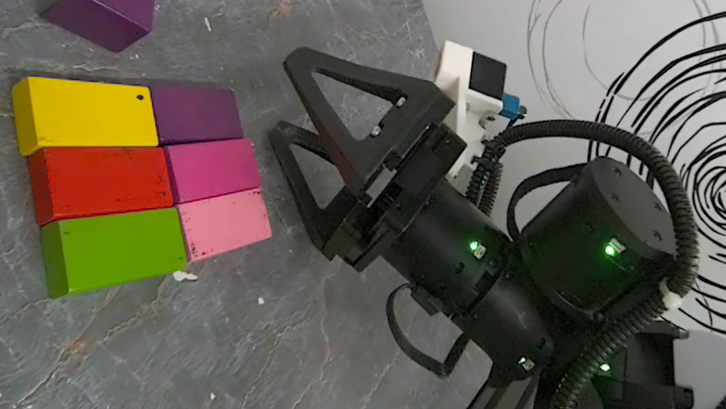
How broad is the yellow brick? Give it in mm. Leave out the unit.
29
I'd like the real length of the green slab, please. Give it in mm. Leave out the unit.
61
Roughly how far is the green slab located at (x=113, y=249) from the yellow brick located at (x=65, y=114) in the actual scene? Give it in mm. Leave out the unit.
61
